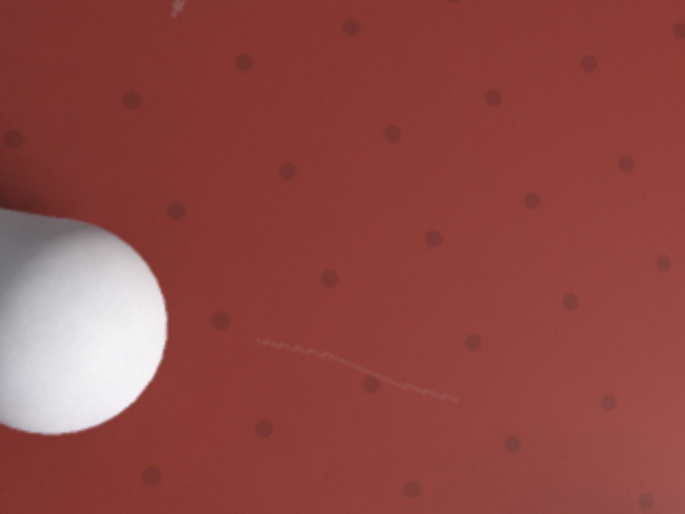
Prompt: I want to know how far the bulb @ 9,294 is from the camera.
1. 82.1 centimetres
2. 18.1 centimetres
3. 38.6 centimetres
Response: 2.

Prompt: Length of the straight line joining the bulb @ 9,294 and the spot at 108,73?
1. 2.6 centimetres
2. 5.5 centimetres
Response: 2.

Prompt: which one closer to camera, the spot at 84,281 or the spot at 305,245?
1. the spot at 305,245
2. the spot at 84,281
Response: 2.

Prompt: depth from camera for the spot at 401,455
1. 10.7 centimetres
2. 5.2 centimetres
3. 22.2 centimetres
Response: 3.

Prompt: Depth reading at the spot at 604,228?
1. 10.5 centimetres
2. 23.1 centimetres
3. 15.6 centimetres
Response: 2.

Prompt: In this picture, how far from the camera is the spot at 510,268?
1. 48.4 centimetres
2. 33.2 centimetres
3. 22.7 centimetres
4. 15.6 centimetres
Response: 3.

